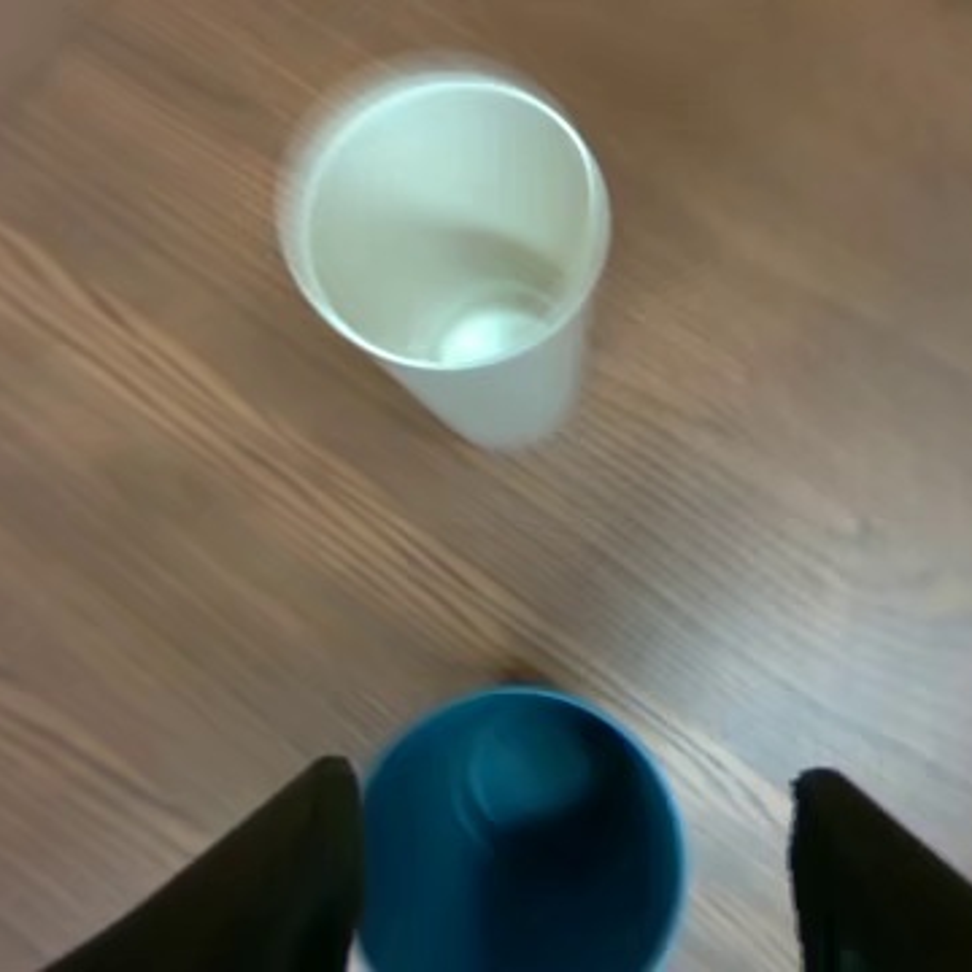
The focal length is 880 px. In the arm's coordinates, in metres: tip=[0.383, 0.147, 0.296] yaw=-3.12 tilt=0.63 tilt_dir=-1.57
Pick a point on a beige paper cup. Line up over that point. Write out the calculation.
Beige paper cup: pixel (446, 206)
Going straight down, the gripper lands at: (570, 679)
Error right in the picture: about -0.045 m
Error up in the picture: about 0.167 m
Picture right, in the arm's axes = (cos(yaw), sin(yaw)) = (cos(-3.12), sin(-3.12)) = (-1.000, -0.022)
Picture up, in the arm's axes = (-sin(yaw), cos(yaw)) = (0.022, -1.000)
Move = error right * picture right + error up * picture up = -0.045 * (-1.000, -0.022) + 0.167 * (0.022, -1.000) = (0.049, -0.166) m
New position = tip + move = (0.383, 0.147) + (0.049, -0.166) = (0.432, -0.019) m
Distance to move = sqrt(0.049^2 + (-0.166)^2) = 0.173 m
Lined up to begin with (within 0.02 m)? 0.173 >= 0.02, so no
